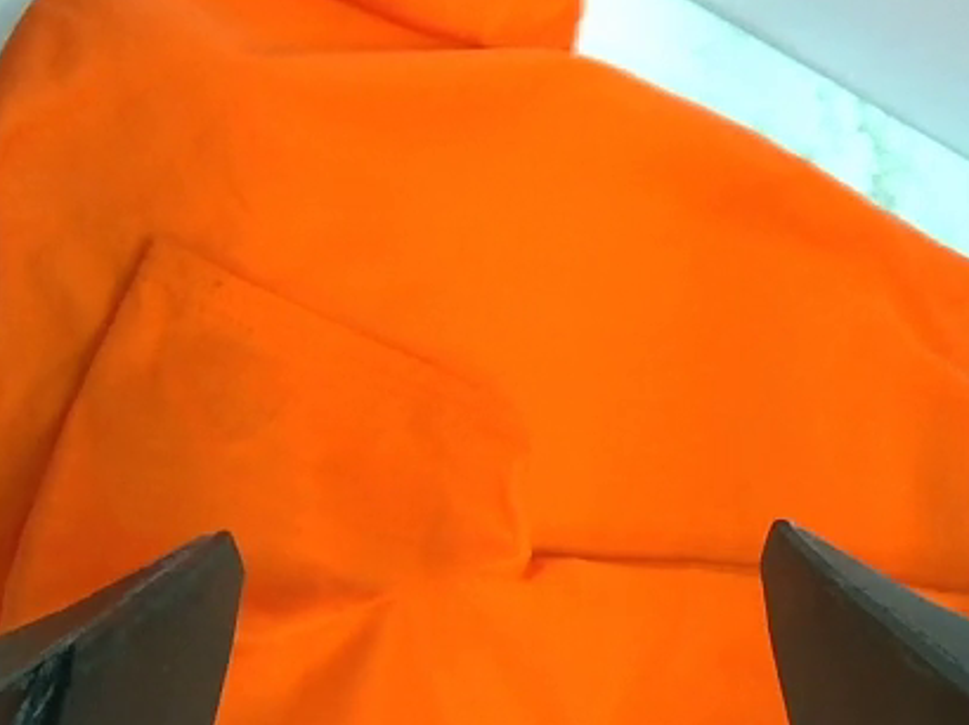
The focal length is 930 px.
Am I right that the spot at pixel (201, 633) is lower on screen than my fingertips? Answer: Yes.
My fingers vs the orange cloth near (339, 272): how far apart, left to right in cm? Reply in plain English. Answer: My estimate is 5.7 cm to the left.
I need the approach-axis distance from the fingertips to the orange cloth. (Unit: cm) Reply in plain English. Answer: 17.3 cm ahead.
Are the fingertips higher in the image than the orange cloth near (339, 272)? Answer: No.
